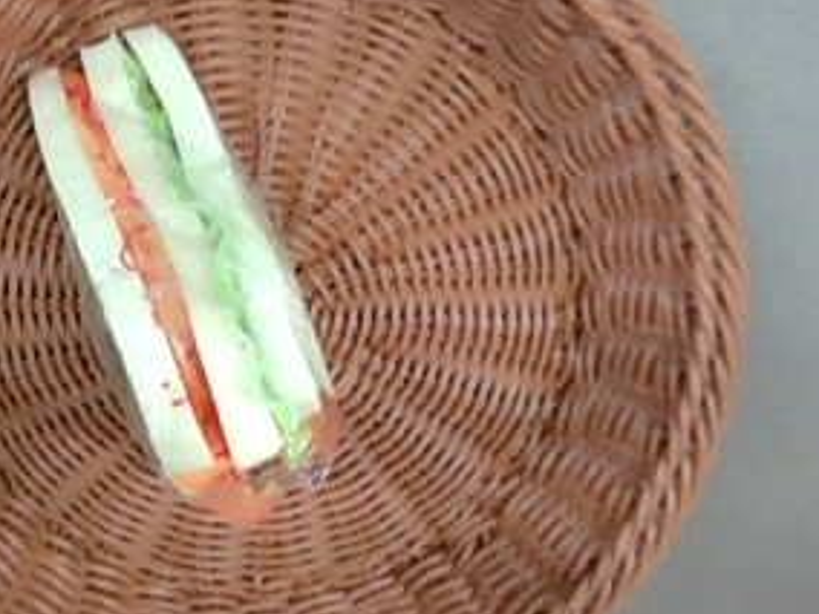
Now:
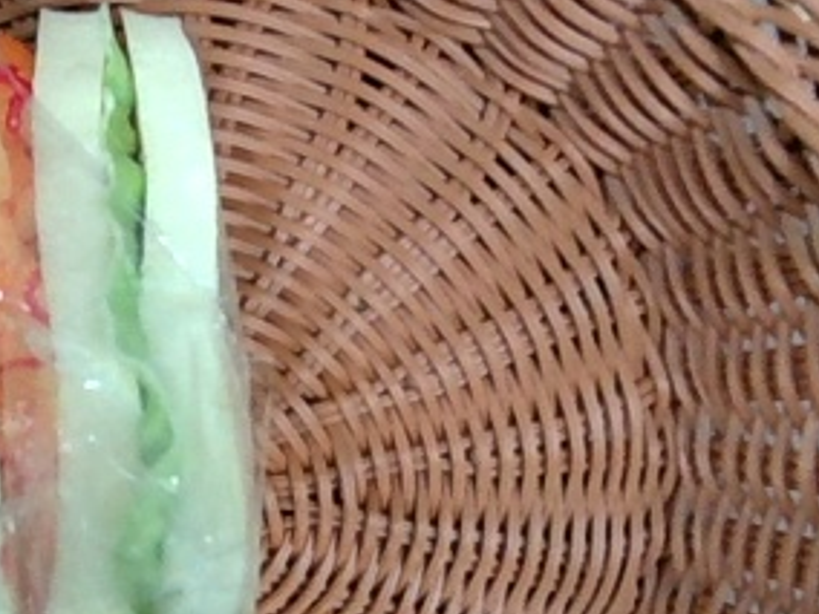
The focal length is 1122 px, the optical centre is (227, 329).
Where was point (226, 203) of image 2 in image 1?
[223, 115]
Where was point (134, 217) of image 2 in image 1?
[168, 136]
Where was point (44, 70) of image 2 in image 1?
[93, 80]
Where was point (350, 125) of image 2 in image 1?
[278, 44]
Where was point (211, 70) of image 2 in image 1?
[187, 44]
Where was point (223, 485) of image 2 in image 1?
[268, 240]
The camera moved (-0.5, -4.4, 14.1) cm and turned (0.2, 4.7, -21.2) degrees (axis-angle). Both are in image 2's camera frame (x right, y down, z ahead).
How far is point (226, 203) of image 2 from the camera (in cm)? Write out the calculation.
Same point in image 1: (223, 115)
Lens distortion: small
Without the rotation = (223, 115) rotated by (-0.2, -4.7, 21.2) degrees = (210, 115)
Parallax in y = 115 - 203 = -88 px
Pixels from centre = 115 - 329 = -214 px
Depth = (focal length · move down - pixels from centre · move ahead) / parallax = (1122 · (-4.4) - (-214) · 14.1) / (-88) = (-4936.8 - (-3017.4)) / (-88) = -1919.4 / (-88) = 21.8 cm
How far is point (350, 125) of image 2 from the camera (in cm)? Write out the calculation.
Same point in image 1: (278, 44)
Lens distortion: small
Without the rotation = (278, 44) rotated by (-0.2, -4.7, 21.2) degrees = (286, 70)
Parallax in x = 286 - 350 = -64 px
Pixels from centre = 286 - 227 = 59 px
Depth = (focal length · move right - pixels from centre · move ahead) / parallax = (1122 · (-0.5) - 59 · 14.1) / (-64) = (-561 - 831.9) / (-64) = -1392.9 / (-64) = 21.8 cm
